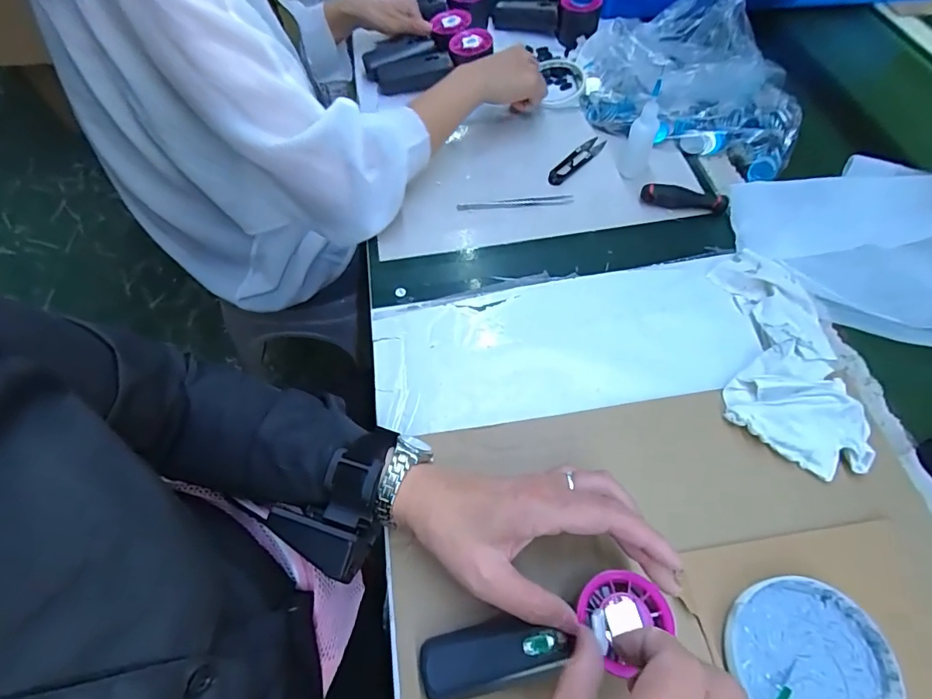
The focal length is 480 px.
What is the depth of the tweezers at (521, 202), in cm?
55.0
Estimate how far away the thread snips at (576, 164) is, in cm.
58.3
